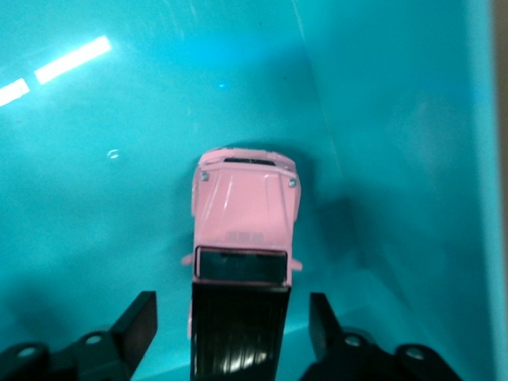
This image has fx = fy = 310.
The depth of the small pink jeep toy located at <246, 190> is 5.4 inches.
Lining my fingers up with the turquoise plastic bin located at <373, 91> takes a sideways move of 1.9 inches to the right.
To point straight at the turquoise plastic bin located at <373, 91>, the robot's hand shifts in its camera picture up.
